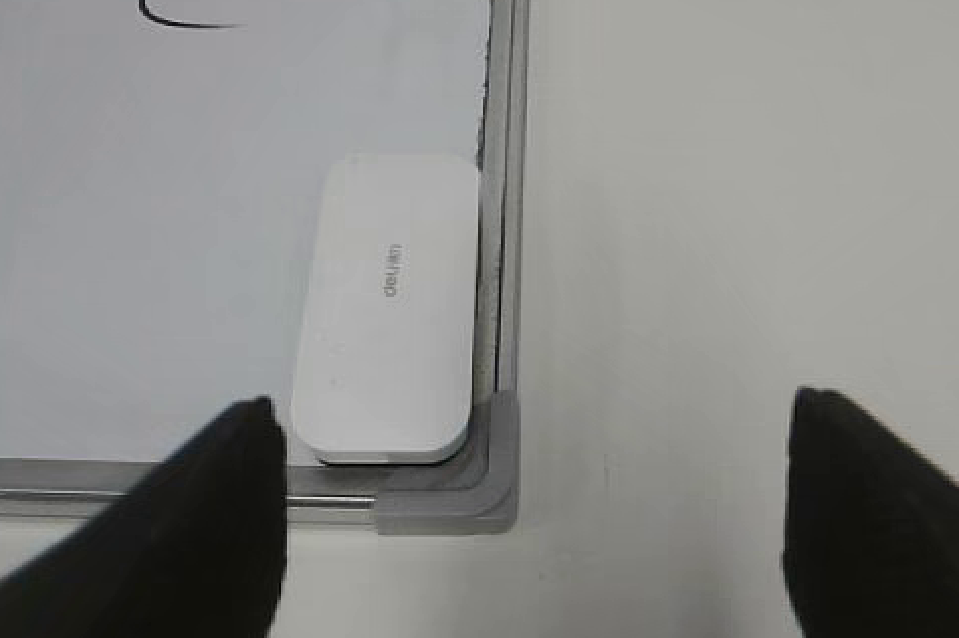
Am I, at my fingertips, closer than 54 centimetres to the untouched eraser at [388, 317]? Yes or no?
yes

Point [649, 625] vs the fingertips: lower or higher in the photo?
lower

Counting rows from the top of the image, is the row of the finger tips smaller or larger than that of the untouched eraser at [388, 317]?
larger

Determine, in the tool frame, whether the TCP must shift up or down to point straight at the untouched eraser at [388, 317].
down

